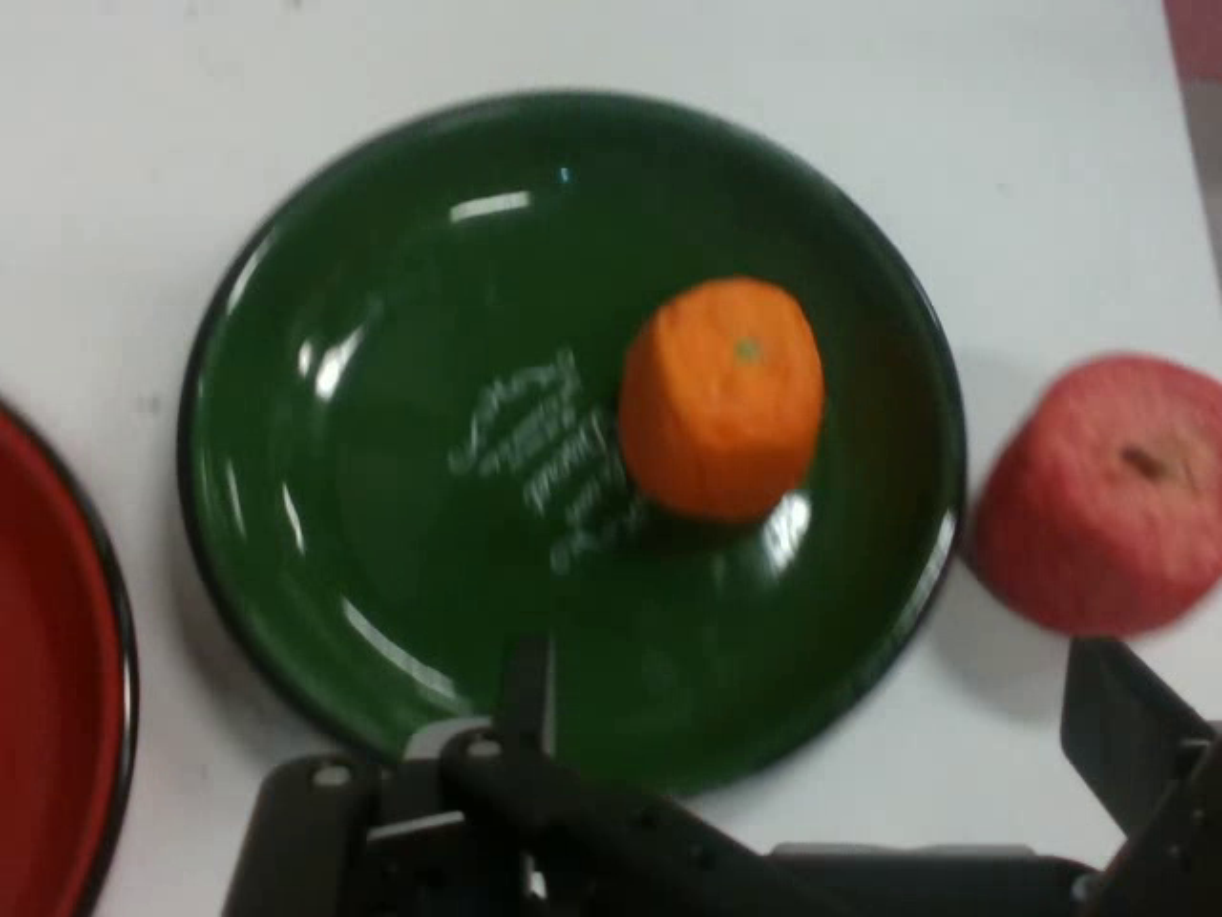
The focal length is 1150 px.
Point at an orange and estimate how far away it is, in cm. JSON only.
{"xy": [722, 398], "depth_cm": 31.3}
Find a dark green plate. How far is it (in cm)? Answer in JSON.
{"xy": [344, 383], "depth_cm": 35.0}
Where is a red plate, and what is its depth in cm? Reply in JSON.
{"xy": [48, 669], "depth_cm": 30.9}
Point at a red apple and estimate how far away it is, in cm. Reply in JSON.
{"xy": [1108, 493], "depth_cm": 29.9}
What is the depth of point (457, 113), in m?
0.36
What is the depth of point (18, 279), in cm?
36.9
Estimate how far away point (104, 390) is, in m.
0.35
